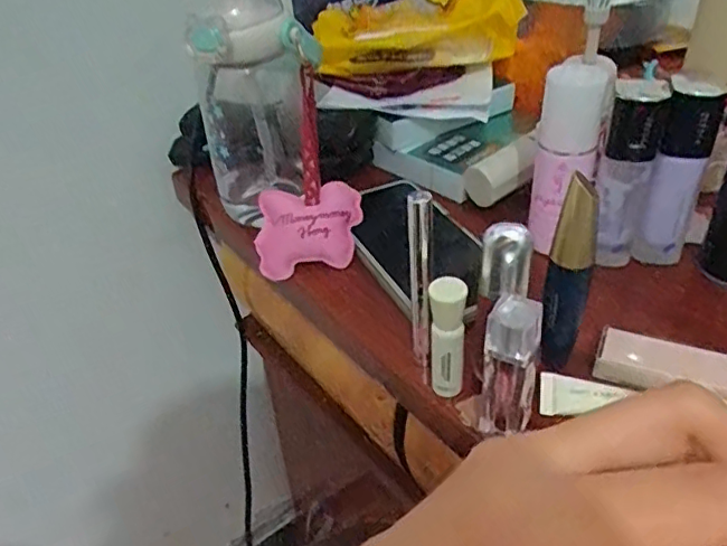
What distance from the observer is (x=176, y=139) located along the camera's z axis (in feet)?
1.96

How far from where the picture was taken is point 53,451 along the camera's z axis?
2.362ft

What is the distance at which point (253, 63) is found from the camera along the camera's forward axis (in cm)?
41.6

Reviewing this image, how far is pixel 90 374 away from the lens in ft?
2.26

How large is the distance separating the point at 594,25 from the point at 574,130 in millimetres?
125

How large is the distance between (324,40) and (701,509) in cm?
55.8

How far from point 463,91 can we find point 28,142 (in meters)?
0.34

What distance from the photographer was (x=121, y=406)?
2.396 ft

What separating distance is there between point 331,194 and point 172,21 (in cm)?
15.1

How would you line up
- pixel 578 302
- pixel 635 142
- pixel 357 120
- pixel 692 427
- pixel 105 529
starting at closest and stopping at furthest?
pixel 692 427 → pixel 578 302 → pixel 635 142 → pixel 357 120 → pixel 105 529

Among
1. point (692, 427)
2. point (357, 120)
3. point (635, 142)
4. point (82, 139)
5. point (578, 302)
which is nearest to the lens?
point (692, 427)

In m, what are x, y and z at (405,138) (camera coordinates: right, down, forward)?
(0.035, -0.112, 0.522)

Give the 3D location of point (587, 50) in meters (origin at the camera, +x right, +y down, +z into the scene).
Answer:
(0.172, -0.171, 0.484)

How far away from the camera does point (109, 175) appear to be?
0.52m

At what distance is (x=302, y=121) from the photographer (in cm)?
45.1

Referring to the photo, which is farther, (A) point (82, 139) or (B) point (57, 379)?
(B) point (57, 379)

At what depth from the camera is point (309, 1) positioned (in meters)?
0.60

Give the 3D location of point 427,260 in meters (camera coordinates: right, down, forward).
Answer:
(0.034, -0.007, 0.328)

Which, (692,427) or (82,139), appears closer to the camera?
(692,427)

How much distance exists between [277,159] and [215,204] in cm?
6.9

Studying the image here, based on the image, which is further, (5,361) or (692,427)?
(5,361)

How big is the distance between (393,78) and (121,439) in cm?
52.4

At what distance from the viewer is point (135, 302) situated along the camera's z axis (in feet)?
2.12
